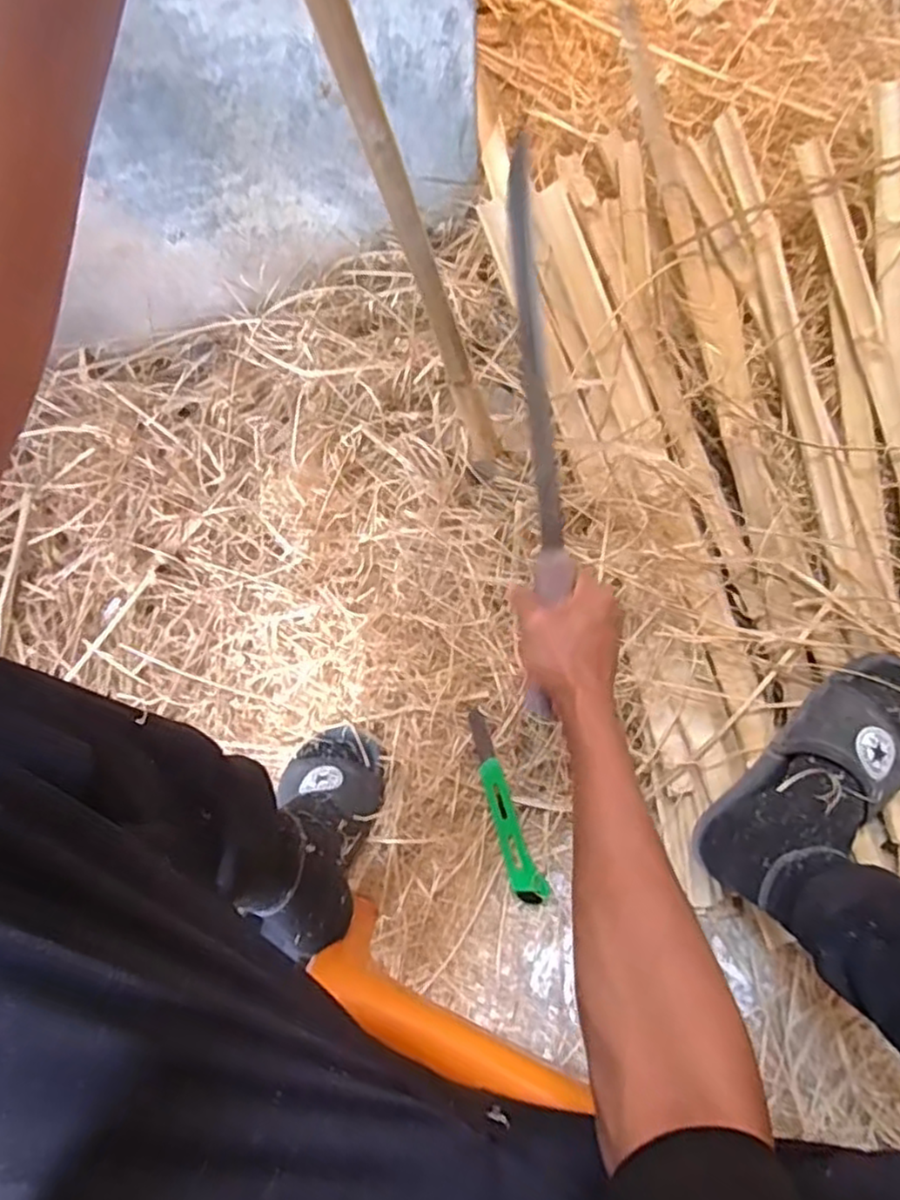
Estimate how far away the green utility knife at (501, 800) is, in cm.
68.4
